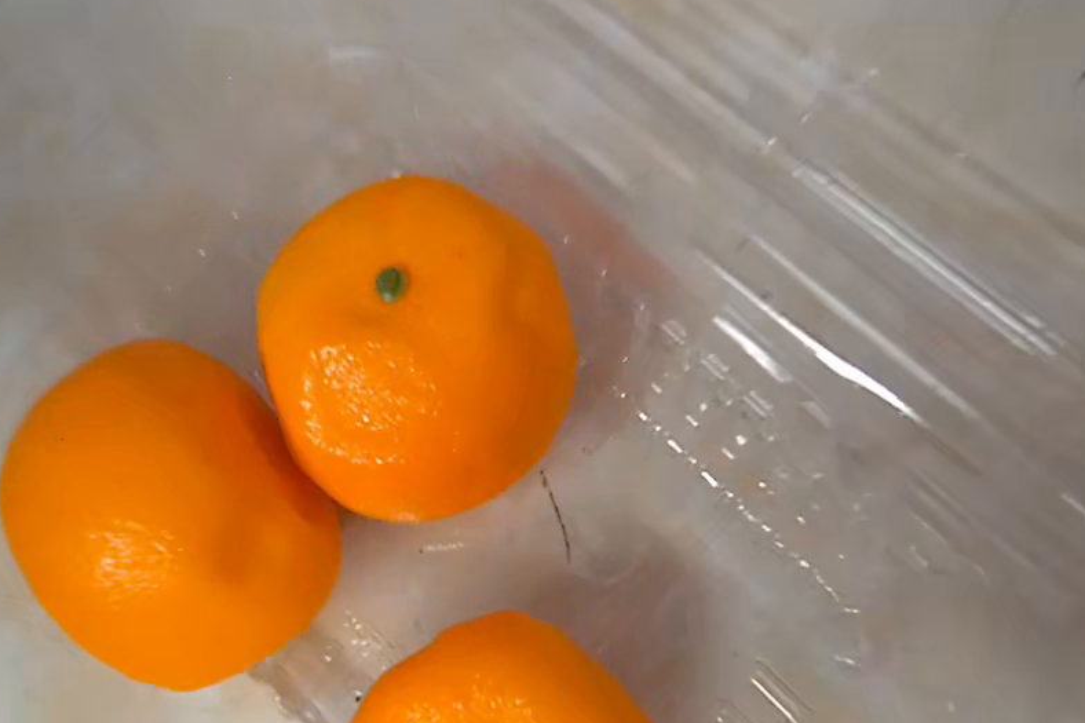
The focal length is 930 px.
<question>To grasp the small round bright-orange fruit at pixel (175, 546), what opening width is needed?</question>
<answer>6.2cm.</answer>
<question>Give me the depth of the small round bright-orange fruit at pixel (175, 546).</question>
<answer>19.6cm.</answer>
